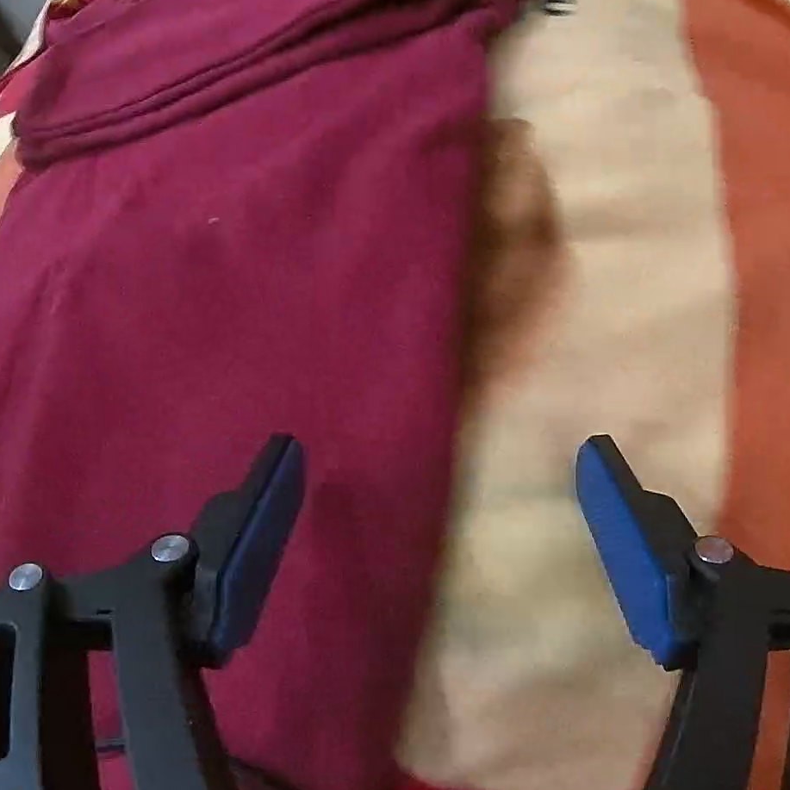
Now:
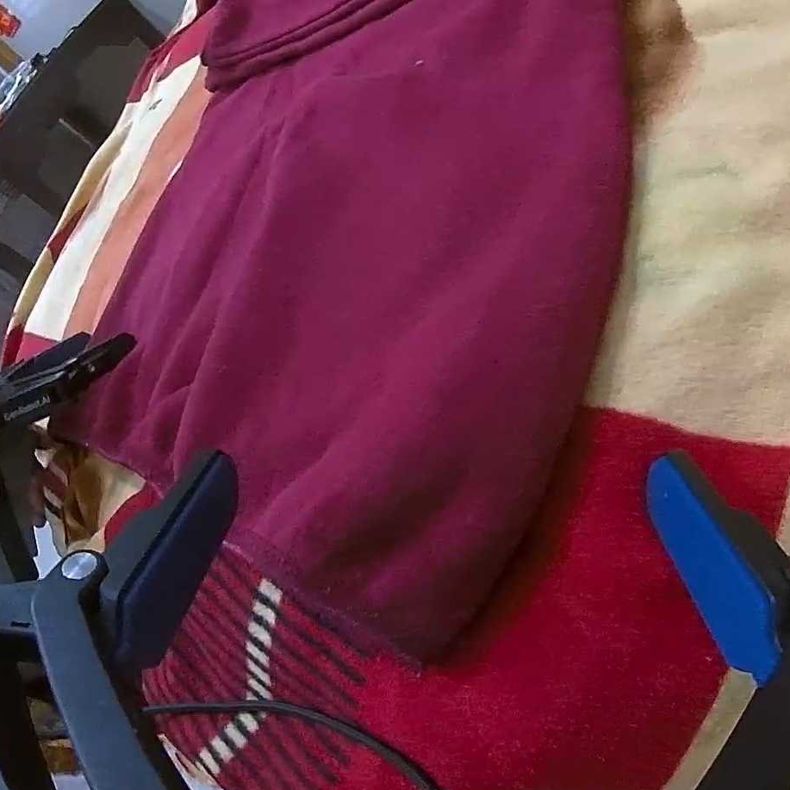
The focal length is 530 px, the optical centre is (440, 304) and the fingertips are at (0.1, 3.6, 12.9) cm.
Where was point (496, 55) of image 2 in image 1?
[304, 235]
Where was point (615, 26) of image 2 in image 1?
[462, 217]
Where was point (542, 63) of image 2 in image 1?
[356, 268]
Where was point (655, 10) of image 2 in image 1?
[520, 194]
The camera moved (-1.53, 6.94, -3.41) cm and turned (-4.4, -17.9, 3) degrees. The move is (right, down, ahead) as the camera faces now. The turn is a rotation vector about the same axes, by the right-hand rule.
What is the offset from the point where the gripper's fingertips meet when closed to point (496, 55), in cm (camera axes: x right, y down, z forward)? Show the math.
In image 1: (304, 235)
Lens distortion: too large to triangulate
Estimated depth ~ 19.9 cm
Right of the camera ~ 2.3 cm
Down from the camera ~ -10.2 cm
Offset = (right, down, depth) - fingertips = (2.3, -10.2, 19.9) - (0.1, 3.6, 12.9) = (2.2, -13.8, 7.0) cm
Is that point where the fingertips would close? no
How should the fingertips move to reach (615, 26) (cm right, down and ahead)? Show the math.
In image 1: (462, 217)
Lens distortion: too large to triangulate
Estimated depth ~ 17.4 cm
Right of the camera ~ 6.7 cm
Down from the camera ~ -10.6 cm
Offset = (right, down, depth) - fingertips = (6.7, -10.6, 17.4) - (0.1, 3.6, 12.9) = (6.6, -14.2, 4.5) cm
Is that point where the fingertips would close? no
